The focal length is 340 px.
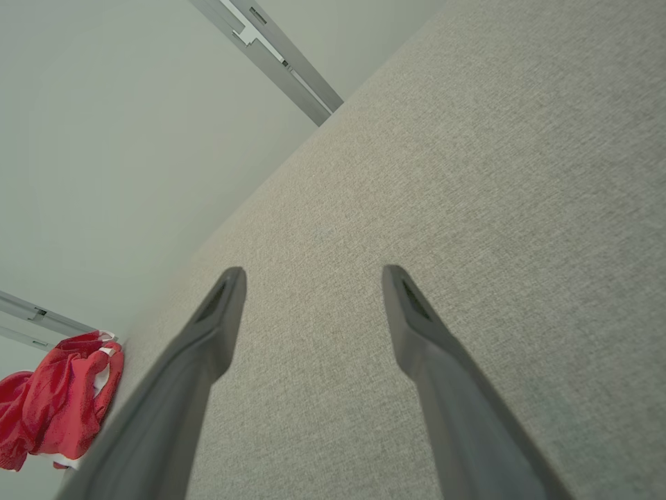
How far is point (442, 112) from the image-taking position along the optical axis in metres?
0.263

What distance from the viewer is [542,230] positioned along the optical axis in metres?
0.171

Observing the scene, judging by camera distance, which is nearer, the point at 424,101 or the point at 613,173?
the point at 613,173

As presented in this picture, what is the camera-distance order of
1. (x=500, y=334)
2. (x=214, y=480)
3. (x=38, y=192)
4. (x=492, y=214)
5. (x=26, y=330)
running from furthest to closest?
(x=26, y=330)
(x=38, y=192)
(x=214, y=480)
(x=492, y=214)
(x=500, y=334)

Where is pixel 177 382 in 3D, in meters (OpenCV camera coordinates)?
(-0.031, 0.026, 0.066)

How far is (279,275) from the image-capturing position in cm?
29.9

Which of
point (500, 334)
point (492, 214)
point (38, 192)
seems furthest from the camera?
point (38, 192)

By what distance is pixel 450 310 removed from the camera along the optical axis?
7.16 inches

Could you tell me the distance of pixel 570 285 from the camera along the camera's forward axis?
0.154 metres

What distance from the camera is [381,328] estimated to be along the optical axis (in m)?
0.203

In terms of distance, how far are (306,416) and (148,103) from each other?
70.9cm

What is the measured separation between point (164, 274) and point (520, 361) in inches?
38.90

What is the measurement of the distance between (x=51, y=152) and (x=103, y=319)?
57.7 centimetres

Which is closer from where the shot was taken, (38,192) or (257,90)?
(257,90)

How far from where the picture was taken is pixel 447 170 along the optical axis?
0.229 metres

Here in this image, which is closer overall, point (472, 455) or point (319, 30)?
point (472, 455)

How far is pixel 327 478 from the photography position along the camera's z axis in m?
0.185

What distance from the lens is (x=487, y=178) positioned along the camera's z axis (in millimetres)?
206

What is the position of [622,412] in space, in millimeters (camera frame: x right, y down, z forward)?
(103, 58, 127)

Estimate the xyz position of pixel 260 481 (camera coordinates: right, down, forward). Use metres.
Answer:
(-0.046, 0.147, 0.212)

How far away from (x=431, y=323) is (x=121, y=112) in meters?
0.803

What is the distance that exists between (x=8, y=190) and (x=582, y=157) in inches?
41.45

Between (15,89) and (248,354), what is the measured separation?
76.6cm
